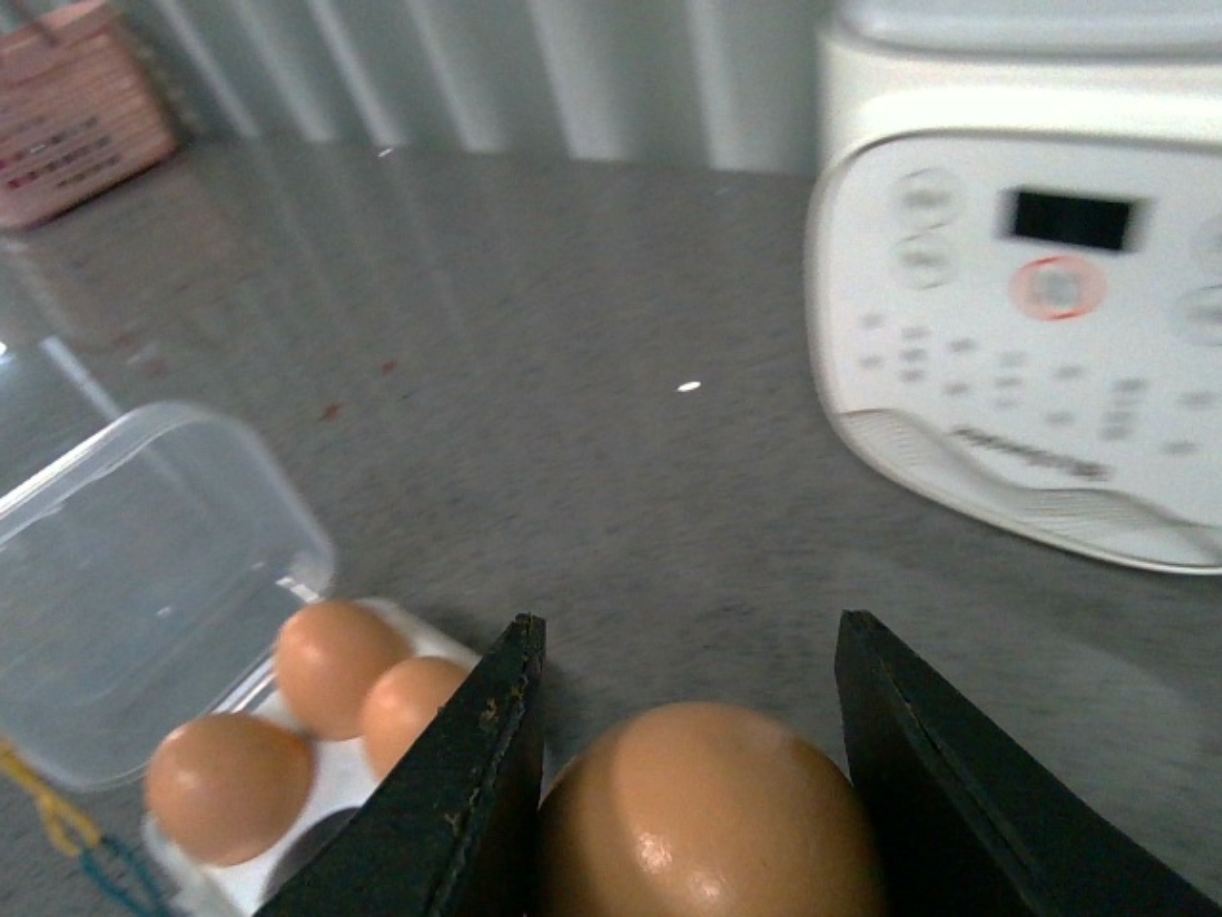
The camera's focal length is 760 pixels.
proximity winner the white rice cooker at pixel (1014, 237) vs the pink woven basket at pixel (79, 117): the white rice cooker
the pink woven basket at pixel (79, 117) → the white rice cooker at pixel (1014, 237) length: 1040mm
